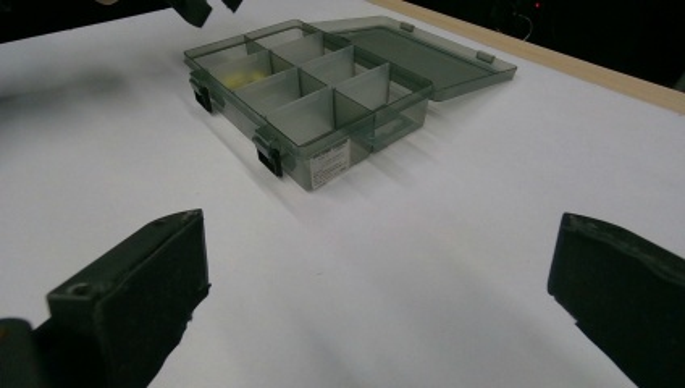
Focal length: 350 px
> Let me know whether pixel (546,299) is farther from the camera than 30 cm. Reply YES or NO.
NO
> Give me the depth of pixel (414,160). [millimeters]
Looks like 276 mm.
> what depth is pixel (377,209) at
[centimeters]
The camera is 24.2 cm from pixel (377,209).
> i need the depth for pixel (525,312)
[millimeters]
The camera is 186 mm from pixel (525,312).
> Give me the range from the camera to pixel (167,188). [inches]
About 10.3 in.
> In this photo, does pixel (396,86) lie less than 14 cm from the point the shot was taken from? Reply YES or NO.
NO
